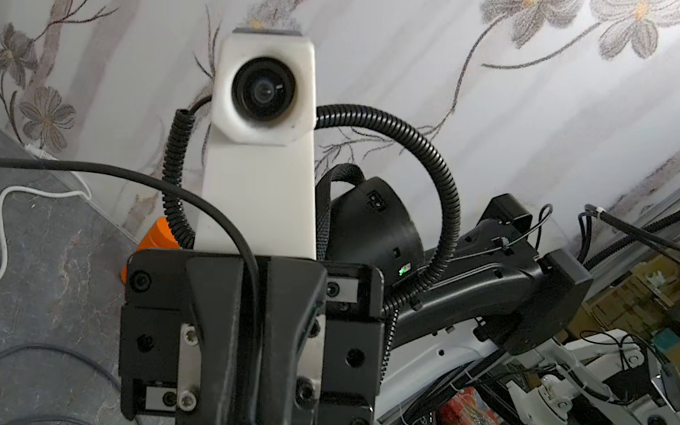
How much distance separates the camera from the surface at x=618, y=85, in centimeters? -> Depth: 73.6 centimeters.
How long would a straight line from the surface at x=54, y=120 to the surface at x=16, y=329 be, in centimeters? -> approx 42.9 centimeters
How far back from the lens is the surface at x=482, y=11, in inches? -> Estimated at 27.7 inches.
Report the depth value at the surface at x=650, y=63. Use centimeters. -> The depth is 72.9 centimeters.
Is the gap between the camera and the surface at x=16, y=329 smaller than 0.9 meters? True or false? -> true
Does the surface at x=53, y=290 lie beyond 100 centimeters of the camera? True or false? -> false
